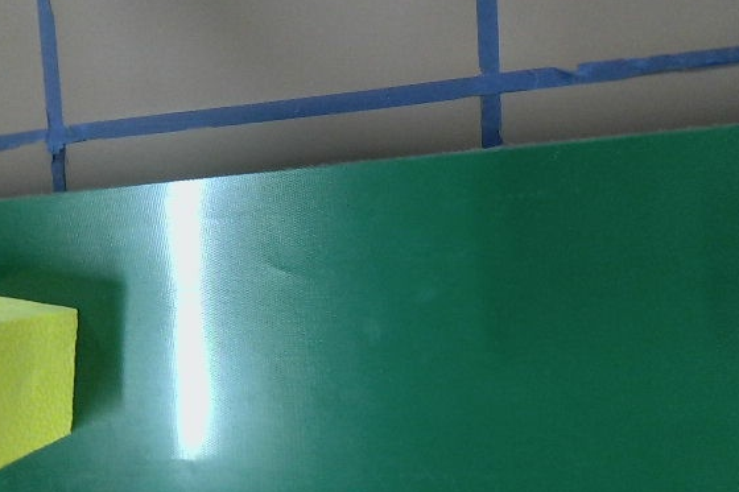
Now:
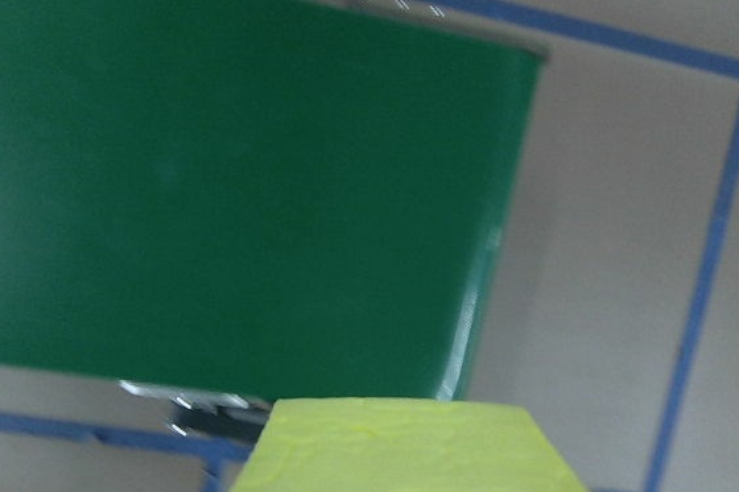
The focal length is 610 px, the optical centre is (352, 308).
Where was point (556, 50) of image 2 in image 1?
out of view
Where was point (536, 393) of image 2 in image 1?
out of view
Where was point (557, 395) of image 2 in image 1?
out of view
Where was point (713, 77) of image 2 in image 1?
out of view
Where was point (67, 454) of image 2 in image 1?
out of view
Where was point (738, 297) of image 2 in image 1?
out of view
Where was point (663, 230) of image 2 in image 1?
out of view
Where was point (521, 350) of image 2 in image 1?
out of view
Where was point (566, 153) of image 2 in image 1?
out of view
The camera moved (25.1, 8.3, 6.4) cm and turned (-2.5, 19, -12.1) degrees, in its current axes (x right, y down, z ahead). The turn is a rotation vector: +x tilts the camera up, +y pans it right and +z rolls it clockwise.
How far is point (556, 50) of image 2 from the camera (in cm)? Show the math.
Same point in image 1: out of view, so can't triangulate
Depth by eye ~ 30.1 cm
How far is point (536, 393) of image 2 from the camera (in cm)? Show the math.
Same point in image 1: out of view, so can't triangulate
Depth by eye ~ 32.5 cm
